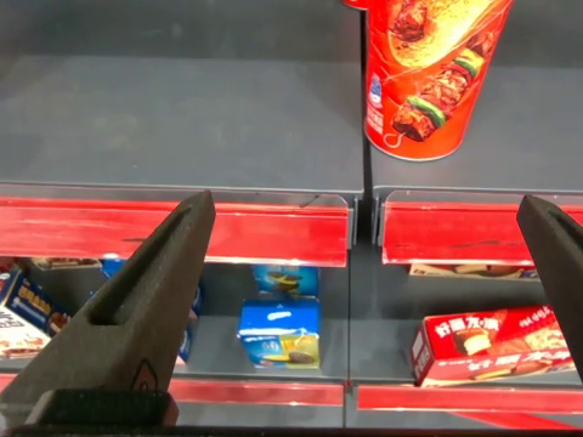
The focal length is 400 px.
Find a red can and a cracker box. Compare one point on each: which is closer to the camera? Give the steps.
Red can: pixel (432, 37), depth ~ 18.7 cm
Cracker box: pixel (490, 345), depth ~ 44.2 cm
Depths: 18.7 < 44.2
Answer: red can
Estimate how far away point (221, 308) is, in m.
0.538
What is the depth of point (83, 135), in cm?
26.5
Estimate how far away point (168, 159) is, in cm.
25.1
